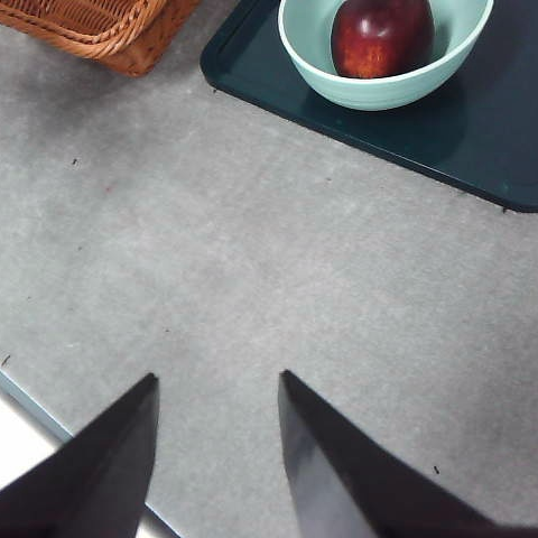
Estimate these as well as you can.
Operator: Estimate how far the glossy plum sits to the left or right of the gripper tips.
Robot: 3.7 inches to the right
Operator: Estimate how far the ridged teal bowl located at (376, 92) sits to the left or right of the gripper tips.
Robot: 3.5 inches to the right
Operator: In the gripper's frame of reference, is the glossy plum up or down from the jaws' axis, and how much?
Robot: 3.5 inches up
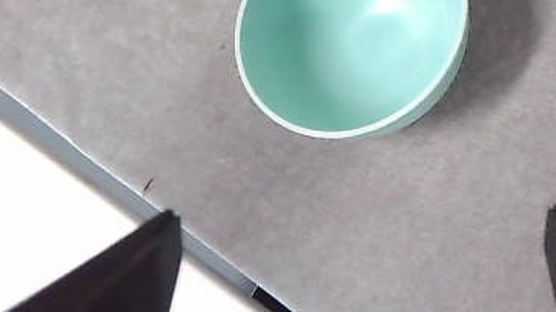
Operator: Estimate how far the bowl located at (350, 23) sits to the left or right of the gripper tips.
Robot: 0.3 inches to the left
